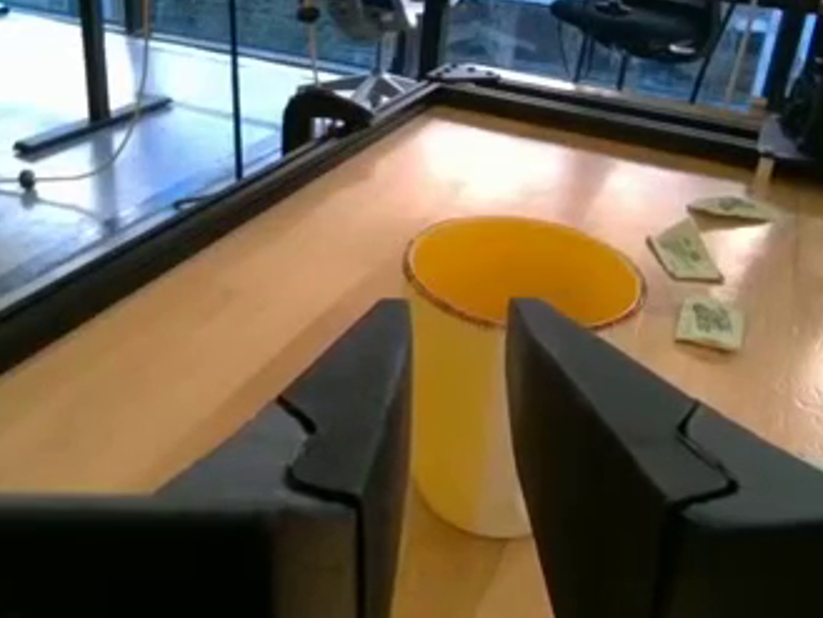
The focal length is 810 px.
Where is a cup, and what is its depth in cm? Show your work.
Pixel: (486, 261)
Edge pixels: (420, 491), (549, 223)
Size in pixels = √((549 - 420)² + (491 - 223)²) = 297 px
Actual size ≈ 11.6 cm
Depth = focal length · actual size / size in pixels = 810 · 11.6 / 297 = 31.6 cm
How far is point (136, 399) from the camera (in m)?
0.364
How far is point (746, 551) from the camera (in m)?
0.048
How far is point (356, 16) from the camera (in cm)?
285.6
